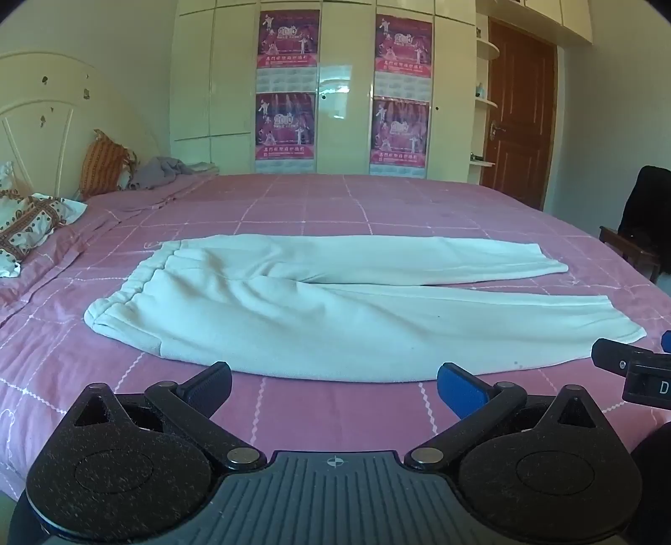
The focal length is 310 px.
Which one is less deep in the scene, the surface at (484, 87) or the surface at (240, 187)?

surface at (240, 187)

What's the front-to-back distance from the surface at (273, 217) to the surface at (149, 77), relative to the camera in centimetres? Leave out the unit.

51.7

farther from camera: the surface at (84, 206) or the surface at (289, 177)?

surface at (289, 177)

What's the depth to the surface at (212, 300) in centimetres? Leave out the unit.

40.3

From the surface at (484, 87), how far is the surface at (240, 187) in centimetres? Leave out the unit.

228.6

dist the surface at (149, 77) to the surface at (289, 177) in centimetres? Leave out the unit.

115.5

